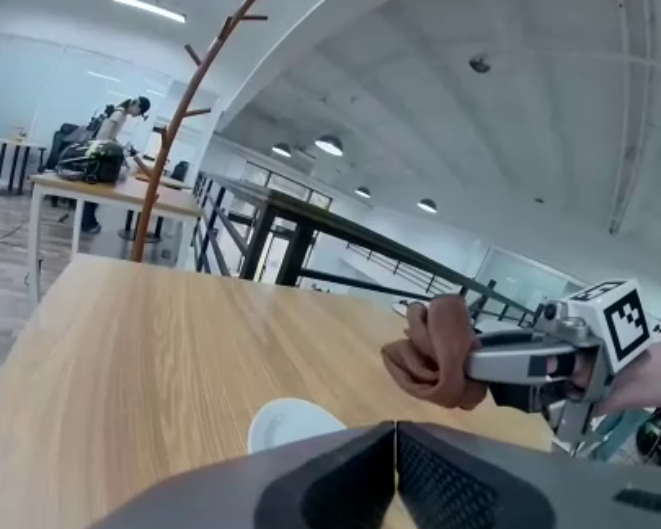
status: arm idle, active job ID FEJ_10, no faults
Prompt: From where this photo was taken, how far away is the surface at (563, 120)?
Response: 2.2 m

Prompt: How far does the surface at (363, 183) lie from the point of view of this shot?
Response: 6.9 m

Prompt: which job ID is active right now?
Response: FEJ_10

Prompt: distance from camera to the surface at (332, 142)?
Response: 4.4 m

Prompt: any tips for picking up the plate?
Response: Grip it gently by the rim and keep it level so it doesn't slip or chip.

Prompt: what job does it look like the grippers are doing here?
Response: It looks like a tabletop job with a cloth, maybe wiping the table or the plate.

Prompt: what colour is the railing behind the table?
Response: The railing is black.

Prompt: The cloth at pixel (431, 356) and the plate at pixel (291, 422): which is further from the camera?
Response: the plate

